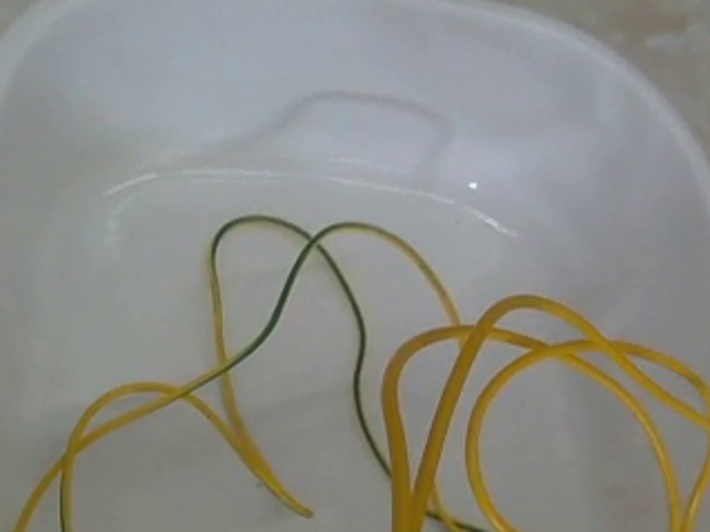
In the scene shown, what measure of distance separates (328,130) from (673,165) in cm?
8.8

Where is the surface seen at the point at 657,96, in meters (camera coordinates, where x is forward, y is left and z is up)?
(0.213, -0.074, 0.041)

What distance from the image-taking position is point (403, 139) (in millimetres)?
238

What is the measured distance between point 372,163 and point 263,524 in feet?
0.332

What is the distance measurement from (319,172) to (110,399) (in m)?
0.083

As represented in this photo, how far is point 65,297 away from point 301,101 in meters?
0.074

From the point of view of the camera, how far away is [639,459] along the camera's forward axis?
0.217 metres

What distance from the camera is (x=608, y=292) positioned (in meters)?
0.233

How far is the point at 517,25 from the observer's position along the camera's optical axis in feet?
0.680

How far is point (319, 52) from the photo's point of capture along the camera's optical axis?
0.209 metres

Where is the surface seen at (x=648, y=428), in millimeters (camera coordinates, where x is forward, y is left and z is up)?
(210, -72, -40)

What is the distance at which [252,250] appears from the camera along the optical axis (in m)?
0.229

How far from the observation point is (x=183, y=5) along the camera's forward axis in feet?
0.614

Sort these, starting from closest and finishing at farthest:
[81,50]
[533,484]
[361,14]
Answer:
[81,50]
[361,14]
[533,484]

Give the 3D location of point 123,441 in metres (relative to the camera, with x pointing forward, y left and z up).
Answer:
(0.199, 0.052, -0.040)

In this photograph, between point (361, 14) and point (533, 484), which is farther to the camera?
point (533, 484)

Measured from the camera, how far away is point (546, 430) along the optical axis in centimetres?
23.4

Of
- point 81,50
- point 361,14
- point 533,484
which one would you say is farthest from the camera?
point 533,484

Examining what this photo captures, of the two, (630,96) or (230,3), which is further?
(630,96)

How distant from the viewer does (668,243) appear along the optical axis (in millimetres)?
213

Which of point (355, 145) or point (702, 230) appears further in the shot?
point (355, 145)

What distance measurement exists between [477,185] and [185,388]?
101mm
